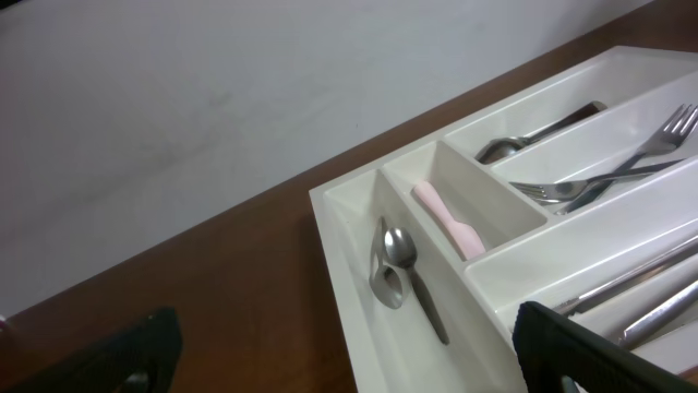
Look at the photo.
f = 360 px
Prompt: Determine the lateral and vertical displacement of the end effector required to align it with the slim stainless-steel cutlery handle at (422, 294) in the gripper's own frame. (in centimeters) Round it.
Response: Right: 6 centimeters, down: 14 centimeters.

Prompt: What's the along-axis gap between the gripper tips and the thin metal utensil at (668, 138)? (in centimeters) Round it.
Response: ~26 centimeters.

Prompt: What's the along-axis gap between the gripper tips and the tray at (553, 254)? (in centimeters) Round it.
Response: ~14 centimeters.

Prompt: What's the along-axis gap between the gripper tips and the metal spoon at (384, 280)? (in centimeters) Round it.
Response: ~19 centimeters.

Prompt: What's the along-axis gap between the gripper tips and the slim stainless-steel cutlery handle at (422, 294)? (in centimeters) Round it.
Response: ~17 centimeters.

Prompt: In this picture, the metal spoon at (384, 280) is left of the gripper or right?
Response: Right.

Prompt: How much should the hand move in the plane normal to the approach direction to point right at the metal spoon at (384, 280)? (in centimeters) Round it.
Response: Right: 3 centimeters, down: 14 centimeters.

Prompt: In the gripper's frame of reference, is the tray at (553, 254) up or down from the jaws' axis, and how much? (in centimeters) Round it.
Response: Down: 8 centimeters.

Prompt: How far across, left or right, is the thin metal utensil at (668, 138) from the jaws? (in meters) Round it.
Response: Right: 0.31 meters.

